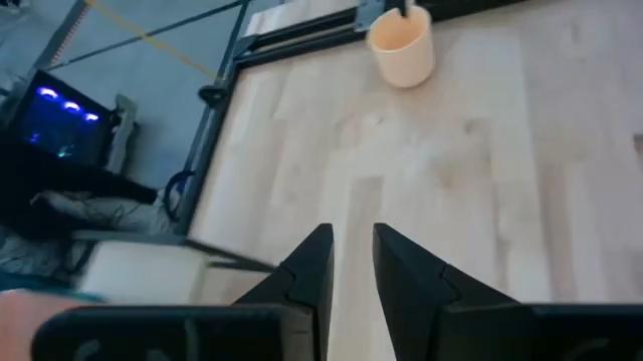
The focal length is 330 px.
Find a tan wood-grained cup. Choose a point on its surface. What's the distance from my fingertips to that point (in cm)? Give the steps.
Where the fingertips would meet: pixel (354, 239), depth ≈ 11.0 cm
Tan wood-grained cup: pixel (400, 36), depth ≈ 49.7 cm
Ahead = object depth - fingertip depth = 49.7 - 11.0 = 38.7 cm
Right of the fingertips ≈ 10.7 cm
Down from the fingertips ≈ -24.4 cm
Total distance = √(ahead² + right² + down²) = √(38.7² + 10.7² + (-24.4)²) = 47.0 cm
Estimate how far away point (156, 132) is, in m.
2.349
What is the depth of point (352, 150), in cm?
51.1
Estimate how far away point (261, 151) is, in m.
0.595
